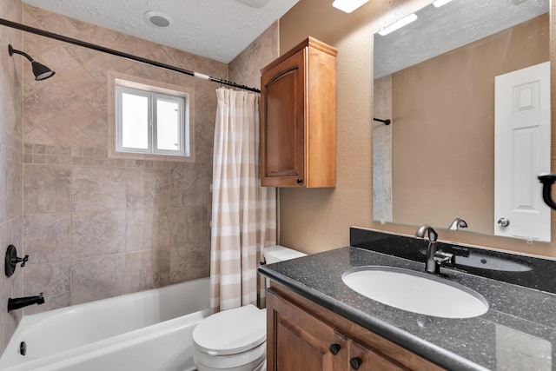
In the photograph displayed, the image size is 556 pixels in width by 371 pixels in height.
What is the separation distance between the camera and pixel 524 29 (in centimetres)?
86

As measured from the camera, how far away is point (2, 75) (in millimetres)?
1310

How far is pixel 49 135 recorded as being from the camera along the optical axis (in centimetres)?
181

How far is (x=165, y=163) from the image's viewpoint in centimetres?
225

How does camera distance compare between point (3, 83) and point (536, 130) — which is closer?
point (536, 130)

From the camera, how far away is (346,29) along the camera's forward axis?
144 cm

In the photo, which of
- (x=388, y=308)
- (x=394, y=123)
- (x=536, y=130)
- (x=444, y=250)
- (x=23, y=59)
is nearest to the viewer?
(x=388, y=308)

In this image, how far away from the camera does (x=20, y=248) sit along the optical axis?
1.67 m

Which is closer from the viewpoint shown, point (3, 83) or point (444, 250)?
point (444, 250)

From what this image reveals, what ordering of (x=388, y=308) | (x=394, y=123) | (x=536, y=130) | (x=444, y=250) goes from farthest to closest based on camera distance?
(x=394, y=123), (x=444, y=250), (x=536, y=130), (x=388, y=308)

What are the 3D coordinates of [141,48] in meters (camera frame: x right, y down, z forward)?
(-1.18, -1.18, 2.16)

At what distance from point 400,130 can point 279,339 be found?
1.07 m

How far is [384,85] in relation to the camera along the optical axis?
49.5 inches

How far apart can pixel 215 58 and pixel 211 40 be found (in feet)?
1.13

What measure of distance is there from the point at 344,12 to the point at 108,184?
208 centimetres

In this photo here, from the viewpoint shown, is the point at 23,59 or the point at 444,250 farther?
the point at 23,59

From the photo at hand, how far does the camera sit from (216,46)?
2.29m

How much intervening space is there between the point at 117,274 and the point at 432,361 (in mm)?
2266

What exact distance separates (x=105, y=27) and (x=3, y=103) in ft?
3.58

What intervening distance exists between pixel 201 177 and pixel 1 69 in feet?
4.68

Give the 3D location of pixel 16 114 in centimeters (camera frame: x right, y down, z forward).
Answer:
(-163, -44, 156)

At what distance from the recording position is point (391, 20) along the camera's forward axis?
123cm

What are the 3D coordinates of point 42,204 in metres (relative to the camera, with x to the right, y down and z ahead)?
(-1.68, 0.14, 1.78)
